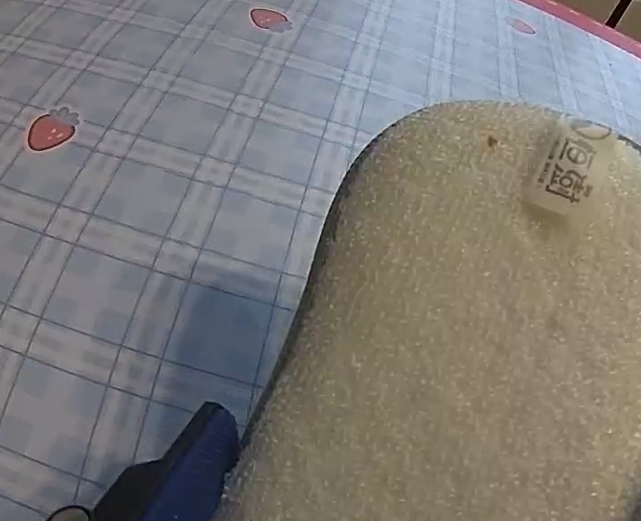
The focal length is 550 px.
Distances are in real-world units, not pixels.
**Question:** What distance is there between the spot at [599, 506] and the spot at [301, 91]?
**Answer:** 25.9 centimetres.

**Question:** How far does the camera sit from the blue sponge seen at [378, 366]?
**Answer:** Not in frame.

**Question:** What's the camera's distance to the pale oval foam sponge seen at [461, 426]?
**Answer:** 9.2 centimetres.

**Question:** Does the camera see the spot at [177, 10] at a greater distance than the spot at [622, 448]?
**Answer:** Yes.

